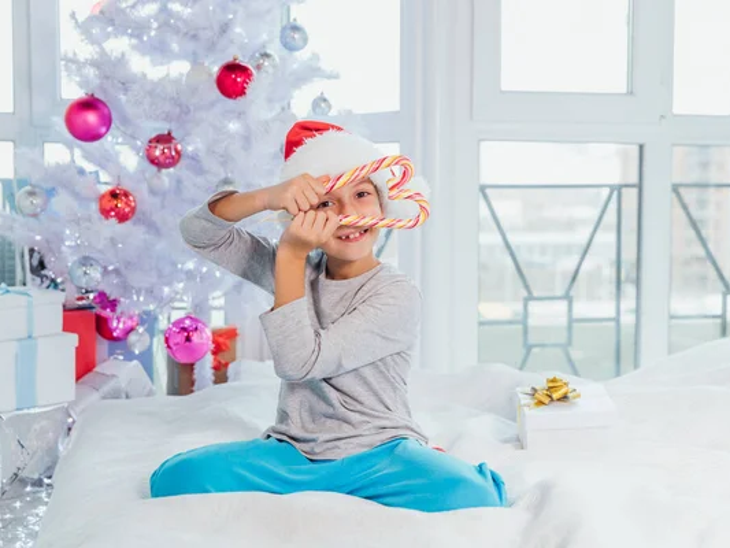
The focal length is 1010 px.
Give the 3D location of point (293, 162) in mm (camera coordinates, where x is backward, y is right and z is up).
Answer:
(-1688, -119, 187)

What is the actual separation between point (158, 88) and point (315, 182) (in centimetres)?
119

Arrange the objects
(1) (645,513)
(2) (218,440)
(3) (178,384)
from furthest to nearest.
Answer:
(3) (178,384) > (2) (218,440) > (1) (645,513)

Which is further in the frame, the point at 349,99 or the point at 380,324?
the point at 349,99

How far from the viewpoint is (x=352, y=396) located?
1.63m

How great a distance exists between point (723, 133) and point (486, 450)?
1.81m

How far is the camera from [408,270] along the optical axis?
123 inches

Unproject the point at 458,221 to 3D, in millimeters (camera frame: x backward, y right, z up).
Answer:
(-3144, 291, 165)

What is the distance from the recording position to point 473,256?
3.17m

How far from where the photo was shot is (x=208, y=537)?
1325mm

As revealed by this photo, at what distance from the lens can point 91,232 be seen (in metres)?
2.55

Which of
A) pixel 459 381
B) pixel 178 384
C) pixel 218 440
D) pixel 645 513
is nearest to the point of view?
pixel 645 513

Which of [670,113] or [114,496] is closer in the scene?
[114,496]

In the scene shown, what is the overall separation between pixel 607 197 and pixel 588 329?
438 mm

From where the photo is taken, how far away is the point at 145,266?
2.62m

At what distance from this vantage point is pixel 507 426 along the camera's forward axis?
6.81 ft

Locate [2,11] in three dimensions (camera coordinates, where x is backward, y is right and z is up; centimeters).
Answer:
(-320, -115, 83)

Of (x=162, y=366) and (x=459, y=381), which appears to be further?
(x=162, y=366)

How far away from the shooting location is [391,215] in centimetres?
173

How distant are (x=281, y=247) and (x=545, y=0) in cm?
195

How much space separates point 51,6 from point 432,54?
1215 millimetres

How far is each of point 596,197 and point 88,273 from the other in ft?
5.49

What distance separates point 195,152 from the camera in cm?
266
